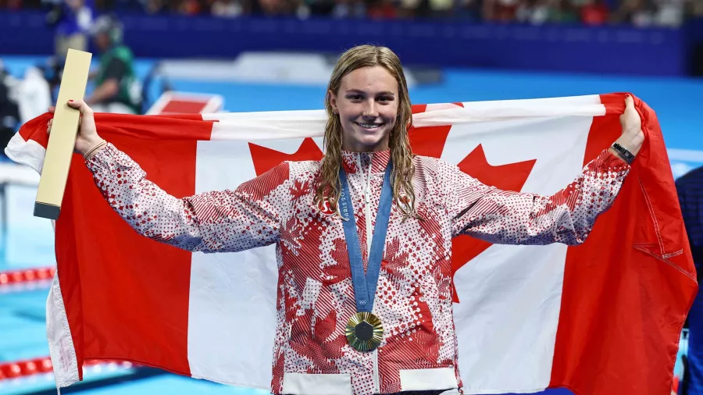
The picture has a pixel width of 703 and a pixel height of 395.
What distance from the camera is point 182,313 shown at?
6926 mm

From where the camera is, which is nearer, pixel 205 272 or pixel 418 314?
pixel 418 314

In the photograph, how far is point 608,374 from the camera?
6453mm

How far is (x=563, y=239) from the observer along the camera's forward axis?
18.4 ft

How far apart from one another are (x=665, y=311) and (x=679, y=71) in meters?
30.6

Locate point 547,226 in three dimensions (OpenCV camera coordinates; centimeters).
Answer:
(57, 9, 546)

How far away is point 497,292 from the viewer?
7062mm

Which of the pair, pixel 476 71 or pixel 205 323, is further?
pixel 476 71

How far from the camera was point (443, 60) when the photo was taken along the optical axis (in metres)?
39.9

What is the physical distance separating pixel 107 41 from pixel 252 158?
13210 millimetres

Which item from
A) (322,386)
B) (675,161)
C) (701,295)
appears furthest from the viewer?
(675,161)

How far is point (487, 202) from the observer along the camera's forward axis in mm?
5441

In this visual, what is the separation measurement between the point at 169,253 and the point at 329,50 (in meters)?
33.3

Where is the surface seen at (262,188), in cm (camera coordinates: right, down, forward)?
(-26, -3, 534)

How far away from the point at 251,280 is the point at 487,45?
32765mm

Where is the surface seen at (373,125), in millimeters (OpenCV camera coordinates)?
(61, -199, 5129)

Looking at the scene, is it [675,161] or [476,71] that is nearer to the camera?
[675,161]

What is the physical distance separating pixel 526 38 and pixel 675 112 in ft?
39.6

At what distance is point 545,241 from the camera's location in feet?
18.3

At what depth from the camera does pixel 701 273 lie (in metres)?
6.55

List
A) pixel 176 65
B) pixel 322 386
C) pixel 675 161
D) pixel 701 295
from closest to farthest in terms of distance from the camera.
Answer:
pixel 322 386
pixel 701 295
pixel 675 161
pixel 176 65

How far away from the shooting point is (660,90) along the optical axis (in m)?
32.3

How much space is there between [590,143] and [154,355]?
1.80 m
